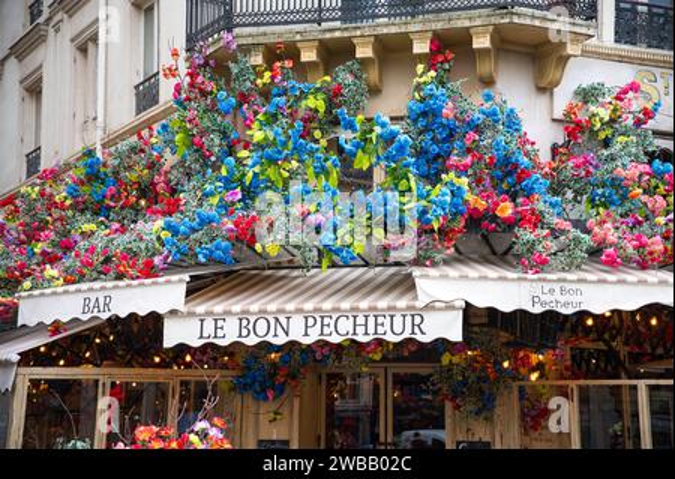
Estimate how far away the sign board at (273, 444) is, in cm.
1069.5
